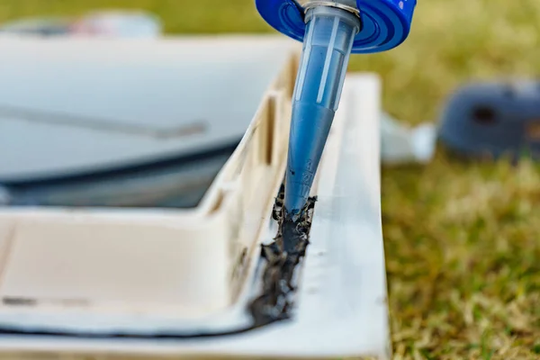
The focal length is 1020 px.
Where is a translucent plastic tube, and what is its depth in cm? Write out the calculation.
Position in the image: (316, 96)
Edge pixels: (291, 213), (336, 8)
Apparent size = sqrt((336 - 291)^2 + (213 - 8)^2) = 210 px
Actual size ≈ 7.8 cm
Depth = focal length * actual size / apparent size = 1020 * 7.8 / 210 = 37.9 cm
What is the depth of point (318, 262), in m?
0.338
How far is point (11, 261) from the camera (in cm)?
32.1
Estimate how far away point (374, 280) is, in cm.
32.4
